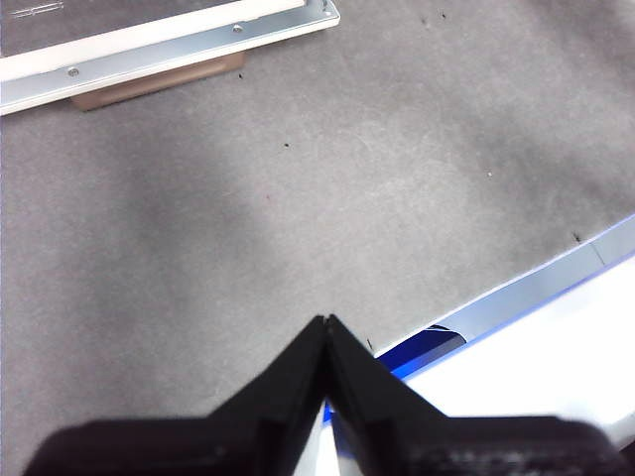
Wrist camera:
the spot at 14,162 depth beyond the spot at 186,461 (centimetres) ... 27.5
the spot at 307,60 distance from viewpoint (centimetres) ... 39.4
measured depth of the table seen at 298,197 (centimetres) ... 35.9
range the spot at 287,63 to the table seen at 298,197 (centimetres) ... 12.3
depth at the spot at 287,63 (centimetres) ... 39.0
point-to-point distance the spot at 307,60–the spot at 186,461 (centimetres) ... 38.7
